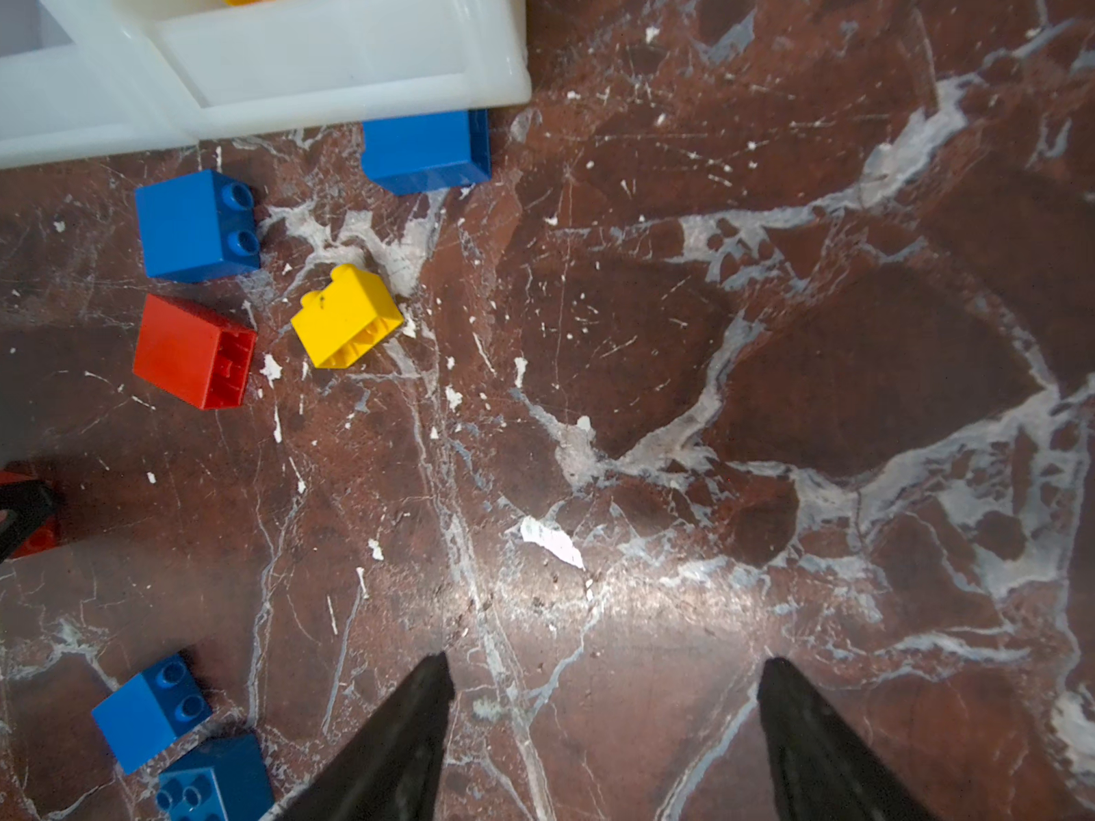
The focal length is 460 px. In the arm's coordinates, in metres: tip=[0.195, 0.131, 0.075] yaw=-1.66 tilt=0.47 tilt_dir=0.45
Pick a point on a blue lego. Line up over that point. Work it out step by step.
Blue lego: pixel (198, 209)
Spot straight below the gripper: (643, 552)
Gap right in the image ~ -0.166 m
Gap up in the image ~ 0.116 m
Image right, in the arm's axes = (cos(yaw), sin(yaw)) = (cos(-1.66), sin(-1.66)) = (-0.089, -0.996)
Image up, in the arm's axes = (-sin(yaw), cos(yaw)) = (0.996, -0.089)
Move = gap right * image right + gap up * image up = -0.166 * (-0.089, -0.996) + 0.116 * (0.996, -0.089) = (0.130, 0.155) m
Goal = tip + move = (0.195, 0.131) + (0.130, 0.155) = (0.325, 0.286) m
Length of the move = sqrt(0.130**2 + 0.155**2) = 0.202 m
Lined up before moving (within 0.02 m)? 0.202 >= 0.02, so no
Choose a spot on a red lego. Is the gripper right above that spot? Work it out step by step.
Red lego: pixel (193, 349)
Spot straight below the gripper: (643, 552)
Gap right in the image ~ -0.173 m
Gap up in the image ~ 0.067 m
Image right, in the arm's axes = (cos(yaw), sin(yaw)) = (cos(-1.66), sin(-1.66)) = (-0.089, -0.996)
Image up, in the arm's axes = (-sin(yaw), cos(yaw)) = (0.996, -0.089)
Move = gap right * image right + gap up * image up = -0.173 * (-0.089, -0.996) + 0.067 * (0.996, -0.089) = (0.082, 0.166) m
Goal = tip + move = (0.195, 0.131) + (0.082, 0.166) = (0.277, 0.297) m
Length of the move = sqrt(0.082**2 + 0.166**2) = 0.185 m
Lined up (within 0.02 m)? 0.185 >= 0.02, so no
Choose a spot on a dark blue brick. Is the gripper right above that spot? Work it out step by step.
Dark blue brick: pixel (426, 152)
Spot straight below the gripper: (643, 552)
Gap right in the image ~ -0.069 m
Gap up in the image ~ 0.125 m
Image right, in the arm's axes = (cos(yaw), sin(yaw)) = (cos(-1.66), sin(-1.66)) = (-0.089, -0.996)
Image up, in the arm's axes = (-sin(yaw), cos(yaw)) = (0.996, -0.089)
Move = gap right * image right + gap up * image up = -0.069 * (-0.089, -0.996) + 0.125 * (0.996, -0.089) = (0.131, 0.058) m
Goal = tip + move = (0.195, 0.131) + (0.131, 0.058) = (0.326, 0.189) m
Length of the move = sqrt(0.131**2 + 0.058**2) = 0.143 m
Lined up (within 0.02 m)? 0.143 >= 0.02, so no
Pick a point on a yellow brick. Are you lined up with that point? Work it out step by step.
Yellow brick: pixel (348, 315)
Spot straight below the gripper: (643, 552)
Gap right in the image ~ -0.102 m
Gap up in the image ~ 0.077 m
Image right, in the arm's axes = (cos(yaw), sin(yaw)) = (cos(-1.66), sin(-1.66)) = (-0.089, -0.996)
Image up, in the arm's axes = (-sin(yaw), cos(yaw)) = (0.996, -0.089)
Move = gap right * image right + gap up * image up = -0.102 * (-0.089, -0.996) + 0.077 * (0.996, -0.089) = (0.086, 0.095) m
Goal = tip + move = (0.195, 0.131) + (0.086, 0.095) = (0.281, 0.226) m
Length of the move = sqrt(0.086**2 + 0.095**2) = 0.128 m
Lined up (within 0.02 m)? 0.128 >= 0.02, so no
